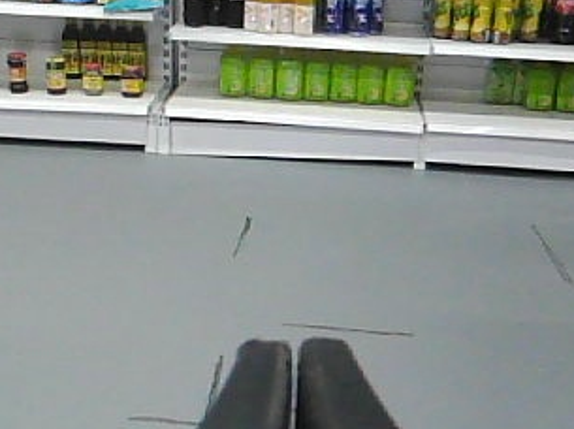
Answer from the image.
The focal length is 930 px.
stocked shelves (x, y): (298, 111)
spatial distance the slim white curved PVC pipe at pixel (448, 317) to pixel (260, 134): slim white curved PVC pipe not visible
